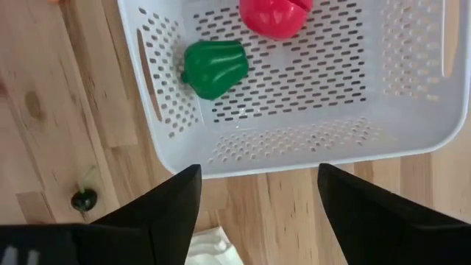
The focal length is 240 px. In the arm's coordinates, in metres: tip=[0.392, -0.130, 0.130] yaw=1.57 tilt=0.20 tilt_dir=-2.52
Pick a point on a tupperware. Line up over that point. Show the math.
Tupperware: pixel (295, 140)
Where the gripper would land: (266, 125)
Offset right in the picture ≈ 0.025 m
Offset up in the picture ≈ -0.005 m
Picture right, in the arm's axes = (cos(yaw), sin(yaw)) = (cos(1.57), sin(1.57)) = (0.001, 1.000)
Picture up, in the arm's axes = (-sin(yaw), cos(yaw)) = (-1.000, 0.001)
Move = offset right * picture right + offset up * picture up = 0.025 * (0.001, 1.000) + (-0.005) * (-1.000, 0.001) = (0.005, 0.025) m
Goal = tip + move = (0.392, -0.130) + (0.005, 0.025) = (0.397, -0.105) m
Distance to move = sqrt(0.005^2 + 0.025^2) = 0.025 m
Lined up already (within 0.02 m)? 0.025 >= 0.02, so no
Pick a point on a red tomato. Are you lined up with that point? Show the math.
Red tomato: pixel (274, 17)
Where the gripper would land: (266, 125)
Offset right in the picture ≈ 0.005 m
Offset up in the picture ≈ 0.088 m
Picture right, in the arm's axes = (cos(yaw), sin(yaw)) = (cos(1.57), sin(1.57)) = (0.001, 1.000)
Picture up, in the arm's axes = (-sin(yaw), cos(yaw)) = (-1.000, 0.001)
Move = offset right * picture right + offset up * picture up = 0.005 * (0.001, 1.000) + 0.088 * (-1.000, 0.001) = (-0.088, 0.005) m
Goal = tip + move = (0.392, -0.130) + (-0.088, 0.005) = (0.304, -0.125) m
Distance to move = sqrt((-0.088)^2 + 0.005^2) = 0.088 m
Lined up (within 0.02 m)? 0.088 >= 0.02, so no
